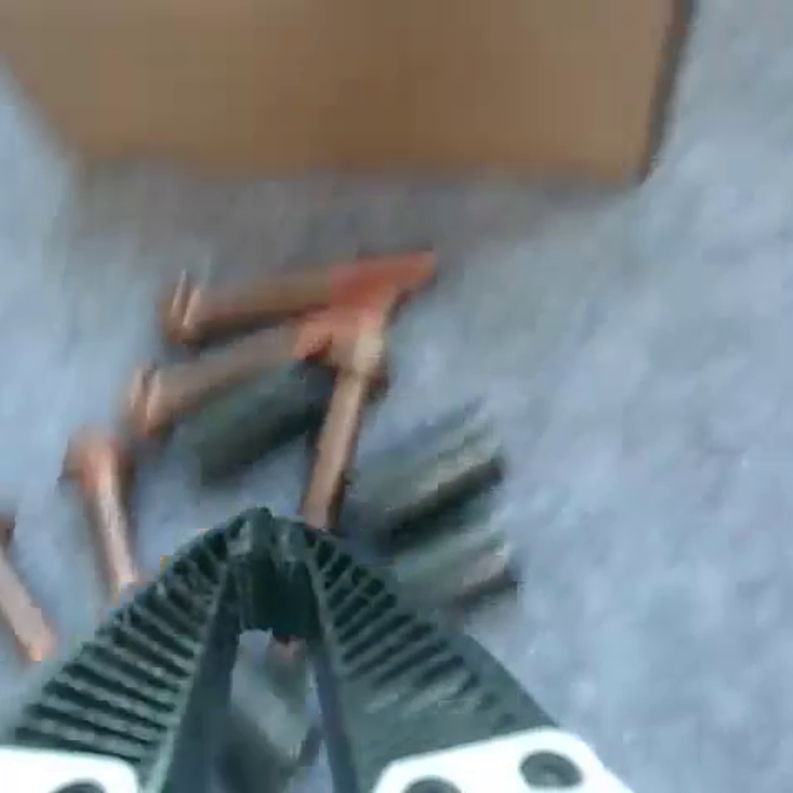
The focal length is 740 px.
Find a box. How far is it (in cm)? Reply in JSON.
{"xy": [220, 86], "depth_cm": 19.7}
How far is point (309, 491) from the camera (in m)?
0.177
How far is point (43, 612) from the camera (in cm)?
18.9
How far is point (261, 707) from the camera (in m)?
0.153
